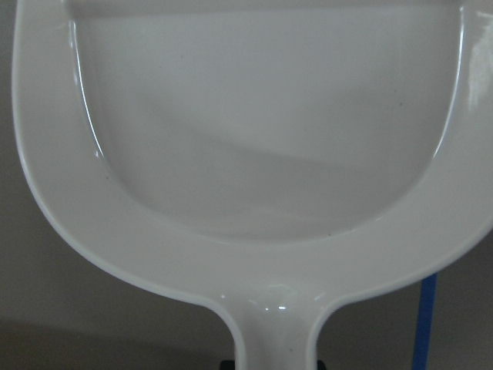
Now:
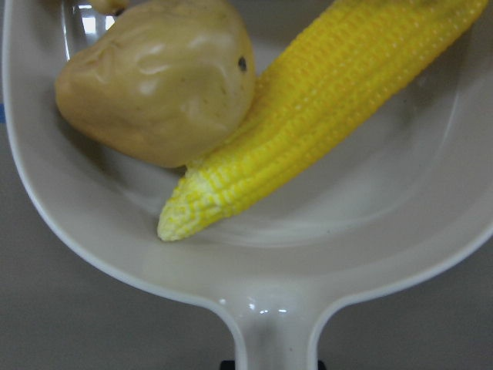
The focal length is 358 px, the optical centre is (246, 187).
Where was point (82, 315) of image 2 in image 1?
out of view
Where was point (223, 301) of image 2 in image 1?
moved
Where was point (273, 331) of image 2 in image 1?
moved
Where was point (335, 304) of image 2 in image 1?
moved
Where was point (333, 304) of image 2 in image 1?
moved
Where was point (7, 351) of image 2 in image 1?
out of view
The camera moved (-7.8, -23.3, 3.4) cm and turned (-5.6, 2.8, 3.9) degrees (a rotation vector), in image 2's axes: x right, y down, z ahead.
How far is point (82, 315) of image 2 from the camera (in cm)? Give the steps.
Same point in image 1: out of view, so can't triangulate
Estimated depth ≈ 19.7 cm
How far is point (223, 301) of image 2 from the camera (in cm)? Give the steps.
Same point in image 1: it moved, so can't triangulate
Estimated depth ≈ 14.3 cm
